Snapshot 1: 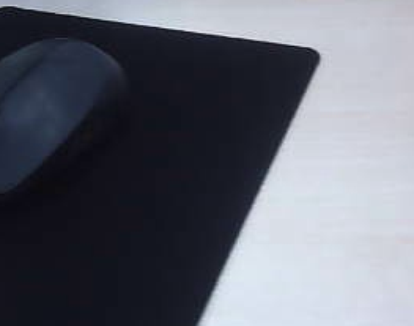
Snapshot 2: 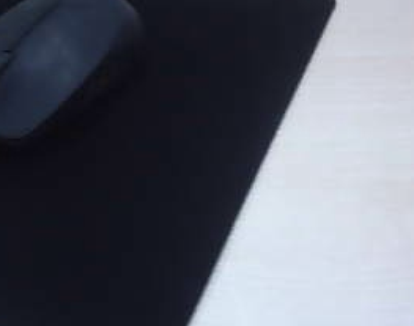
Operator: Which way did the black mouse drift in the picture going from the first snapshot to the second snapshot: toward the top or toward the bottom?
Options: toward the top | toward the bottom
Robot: toward the top
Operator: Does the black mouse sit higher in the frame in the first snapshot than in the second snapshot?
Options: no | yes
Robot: no
